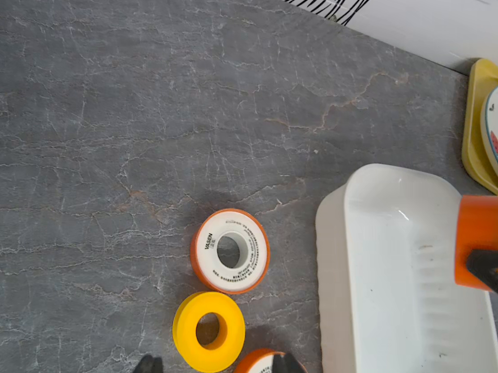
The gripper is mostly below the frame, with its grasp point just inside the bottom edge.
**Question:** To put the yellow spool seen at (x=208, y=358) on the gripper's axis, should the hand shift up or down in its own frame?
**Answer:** down

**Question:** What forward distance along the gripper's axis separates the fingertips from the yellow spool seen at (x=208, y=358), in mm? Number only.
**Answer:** 97

